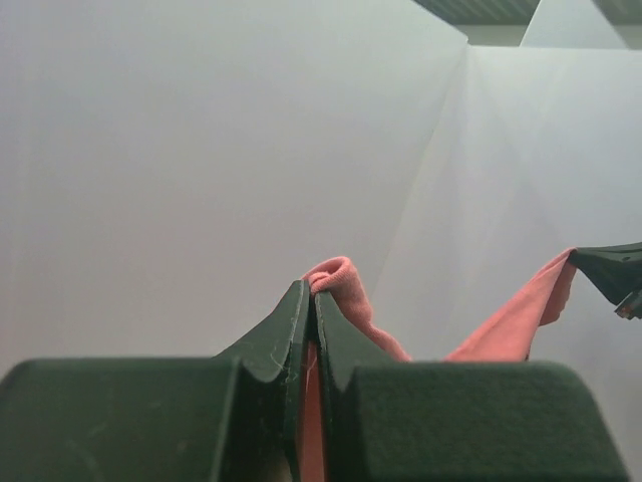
In terms of depth, which comes first from the camera: the spot at x=141, y=217 or the spot at x=536, y=51? Answer in a sentence.
Answer: Of the spot at x=141, y=217 and the spot at x=536, y=51, the lower depth value goes to the spot at x=141, y=217.
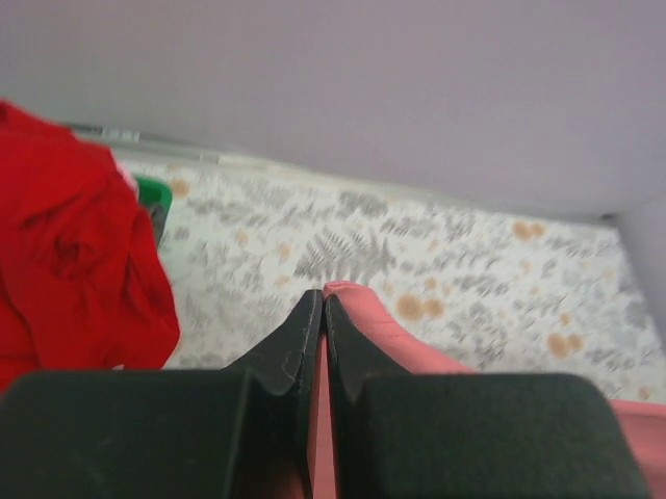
In terms of depth, which comes first from the camera: the spot at x=547, y=381 or the spot at x=329, y=61? Answer in a sentence.
Answer: Of the spot at x=547, y=381 and the spot at x=329, y=61, the lower depth value goes to the spot at x=547, y=381.
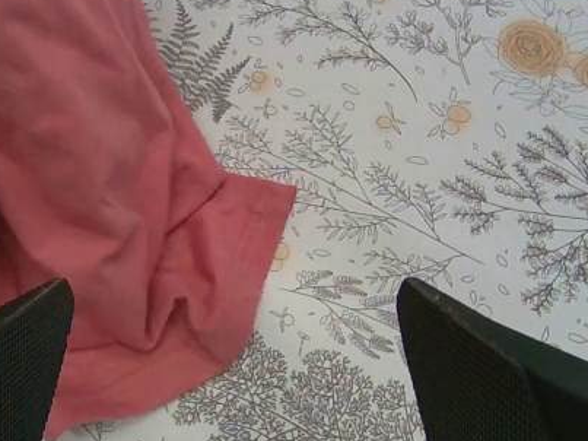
In terms of depth, which comes first from the camera: the spot at x=469, y=244 or the spot at x=34, y=151? Answer in a sentence.
Answer: Of the spot at x=469, y=244 and the spot at x=34, y=151, the lower depth value goes to the spot at x=34, y=151.
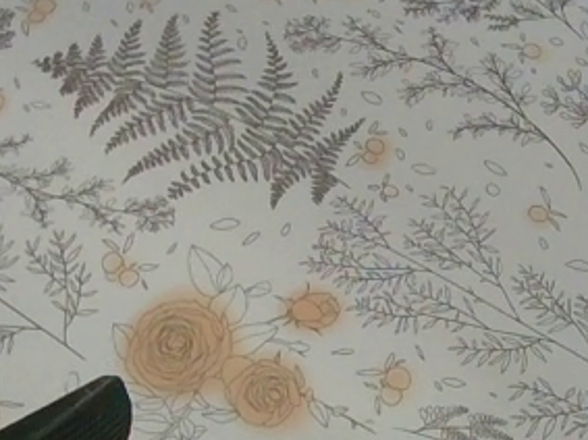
In terms of depth, which comes first from the camera: the spot at x=356, y=389 or the spot at x=414, y=13? Answer in a sentence.
Answer: Of the spot at x=356, y=389 and the spot at x=414, y=13, the lower depth value goes to the spot at x=356, y=389.
